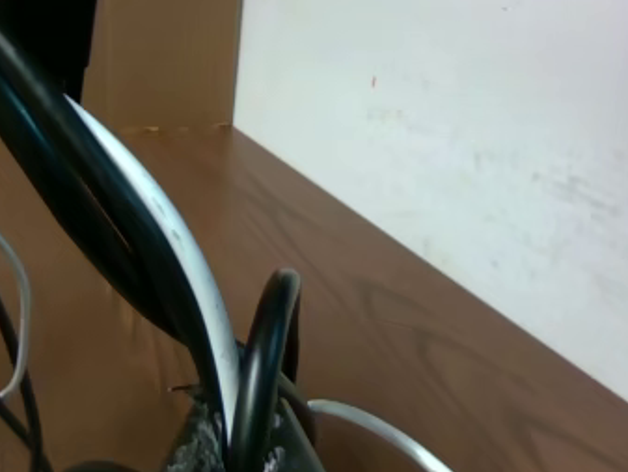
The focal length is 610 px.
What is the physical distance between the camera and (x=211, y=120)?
3.371ft

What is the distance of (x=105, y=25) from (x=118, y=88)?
98mm

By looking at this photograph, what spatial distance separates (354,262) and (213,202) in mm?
206

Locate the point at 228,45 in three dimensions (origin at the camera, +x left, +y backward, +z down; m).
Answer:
(0.143, -0.986, -0.314)

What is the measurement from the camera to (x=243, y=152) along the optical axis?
3.089ft

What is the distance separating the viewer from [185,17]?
925 mm

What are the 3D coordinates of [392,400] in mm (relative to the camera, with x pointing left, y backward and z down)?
(-59, -488, 129)

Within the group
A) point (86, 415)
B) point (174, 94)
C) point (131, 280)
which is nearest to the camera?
point (131, 280)

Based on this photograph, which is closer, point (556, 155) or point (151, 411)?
point (151, 411)

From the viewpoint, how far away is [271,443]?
0.262 ft

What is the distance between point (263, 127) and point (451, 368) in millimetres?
555

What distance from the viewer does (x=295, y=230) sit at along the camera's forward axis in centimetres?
72.8

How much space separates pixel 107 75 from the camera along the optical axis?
89.5 centimetres

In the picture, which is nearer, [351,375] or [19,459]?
[19,459]

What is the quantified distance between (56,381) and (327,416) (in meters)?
0.207

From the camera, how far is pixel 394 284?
25.58 inches

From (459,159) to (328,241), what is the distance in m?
0.171

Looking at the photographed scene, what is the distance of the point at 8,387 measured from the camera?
1.331 feet

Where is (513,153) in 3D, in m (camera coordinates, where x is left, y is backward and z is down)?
(-0.182, -0.593, -0.076)

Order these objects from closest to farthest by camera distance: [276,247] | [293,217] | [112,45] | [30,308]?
[30,308] < [276,247] < [293,217] < [112,45]

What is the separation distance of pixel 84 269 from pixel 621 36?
50.7cm

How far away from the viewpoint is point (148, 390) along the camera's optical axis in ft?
1.476

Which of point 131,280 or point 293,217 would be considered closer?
point 131,280
